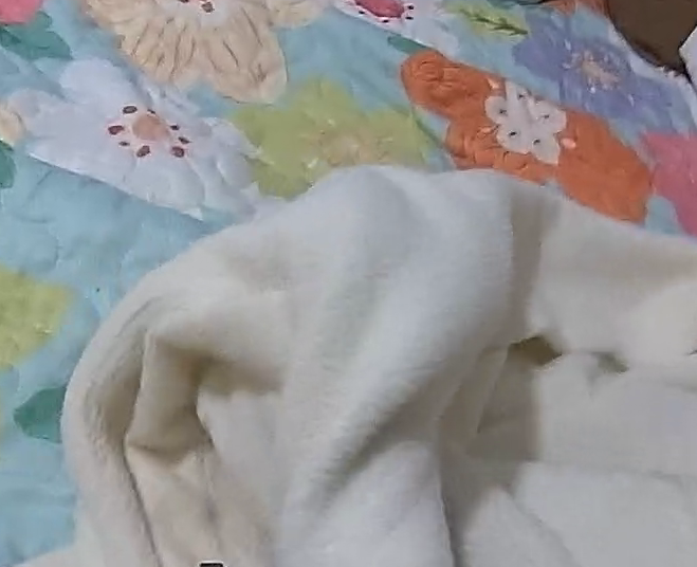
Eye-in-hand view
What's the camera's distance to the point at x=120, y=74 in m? Roughly 0.422 meters.
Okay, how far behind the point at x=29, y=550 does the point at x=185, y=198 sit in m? Roughly 0.144 meters.
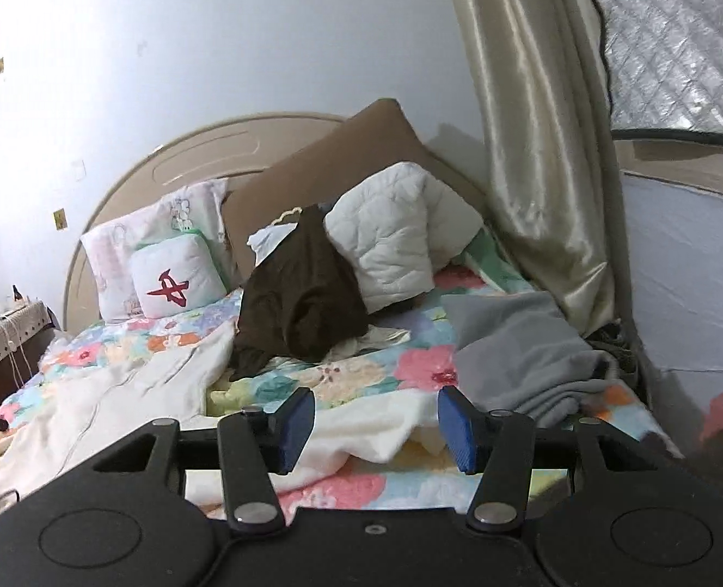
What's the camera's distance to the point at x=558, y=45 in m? Roughly 0.794 meters.
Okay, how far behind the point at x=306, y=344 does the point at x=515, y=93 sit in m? Roughly 0.258 meters.
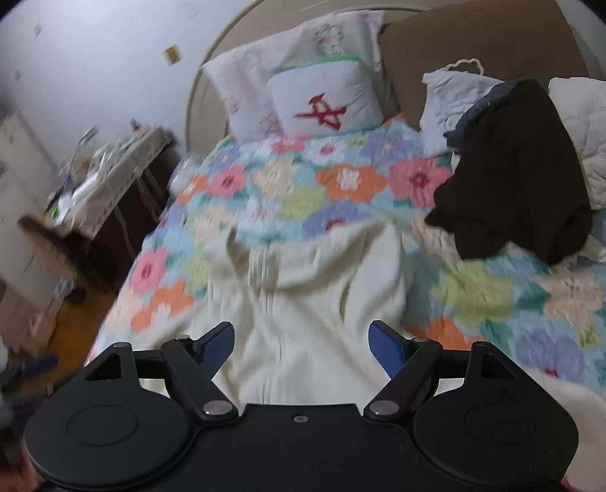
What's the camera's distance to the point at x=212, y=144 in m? Roughly 1.203 meters.
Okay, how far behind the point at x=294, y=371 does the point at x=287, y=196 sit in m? Roughly 0.313 meters.
